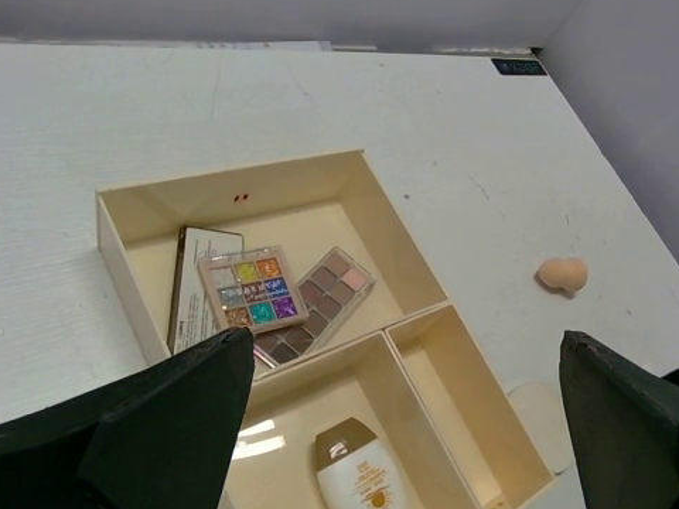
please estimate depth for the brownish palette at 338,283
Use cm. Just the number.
50.4

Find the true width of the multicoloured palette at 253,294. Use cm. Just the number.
6.6

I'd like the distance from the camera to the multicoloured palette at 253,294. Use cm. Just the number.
44.7

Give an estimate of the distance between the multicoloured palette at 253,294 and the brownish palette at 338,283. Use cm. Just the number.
8.3

